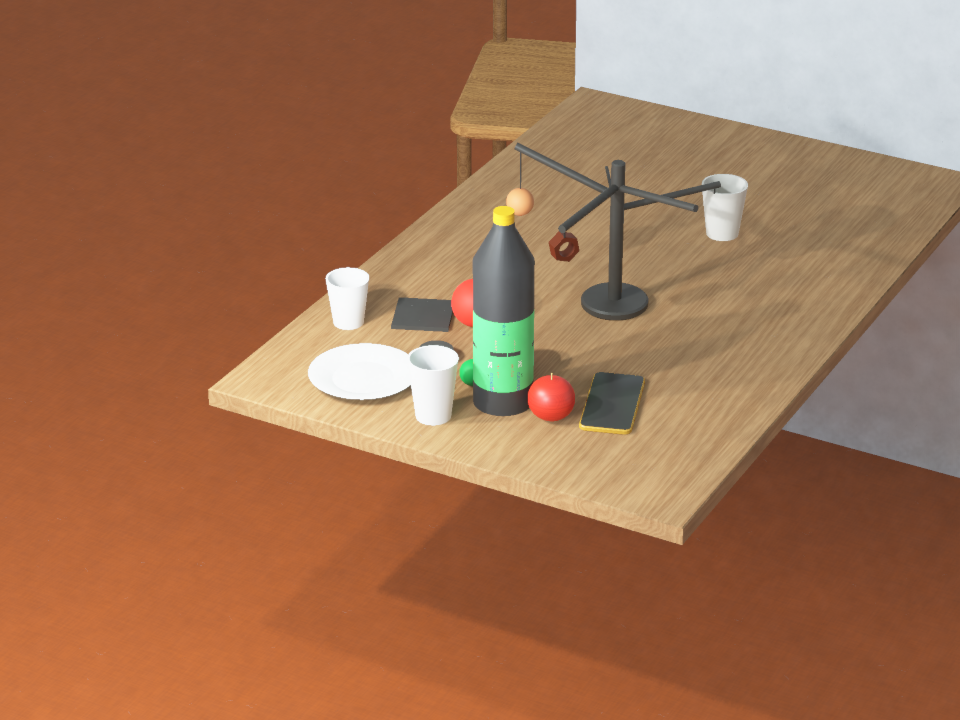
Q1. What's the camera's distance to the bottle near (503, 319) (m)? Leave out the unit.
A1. 3.88

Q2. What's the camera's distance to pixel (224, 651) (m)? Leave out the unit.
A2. 4.48

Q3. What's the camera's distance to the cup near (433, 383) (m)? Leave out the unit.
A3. 3.90

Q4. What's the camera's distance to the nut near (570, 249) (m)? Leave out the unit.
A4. 4.06

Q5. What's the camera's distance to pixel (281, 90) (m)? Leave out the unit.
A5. 6.37

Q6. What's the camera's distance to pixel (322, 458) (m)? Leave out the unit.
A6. 4.99

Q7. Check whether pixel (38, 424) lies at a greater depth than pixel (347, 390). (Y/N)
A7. Y

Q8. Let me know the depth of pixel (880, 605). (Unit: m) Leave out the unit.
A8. 4.59

